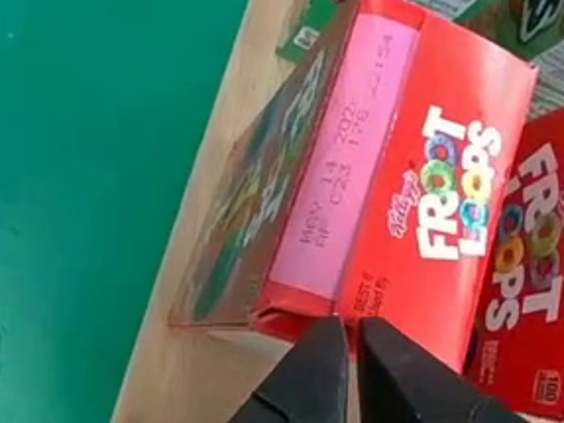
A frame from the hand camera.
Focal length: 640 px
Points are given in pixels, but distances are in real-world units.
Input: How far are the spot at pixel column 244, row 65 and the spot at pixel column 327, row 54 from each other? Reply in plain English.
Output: The segment joining the spot at pixel column 244, row 65 and the spot at pixel column 327, row 54 has a length of 11.4 centimetres.
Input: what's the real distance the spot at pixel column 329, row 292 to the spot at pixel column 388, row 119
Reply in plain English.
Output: The real-world distance between the spot at pixel column 329, row 292 and the spot at pixel column 388, row 119 is approximately 3.4 centimetres.
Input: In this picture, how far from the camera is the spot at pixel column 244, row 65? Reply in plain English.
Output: The spot at pixel column 244, row 65 is at a depth of 24.4 centimetres.
